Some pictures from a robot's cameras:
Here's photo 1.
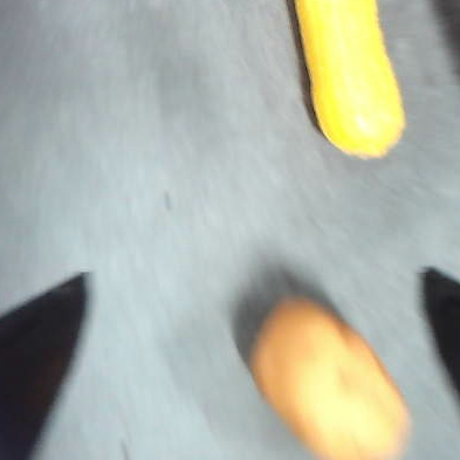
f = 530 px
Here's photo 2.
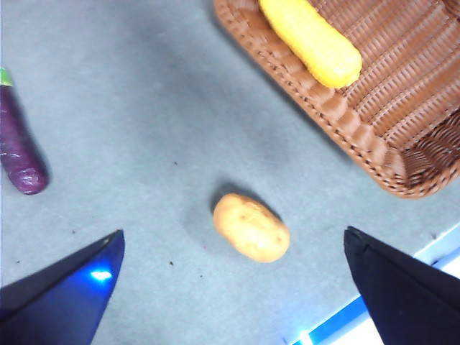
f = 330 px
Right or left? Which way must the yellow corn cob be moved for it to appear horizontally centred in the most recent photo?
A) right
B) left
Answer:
B
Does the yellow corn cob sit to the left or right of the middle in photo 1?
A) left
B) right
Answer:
B
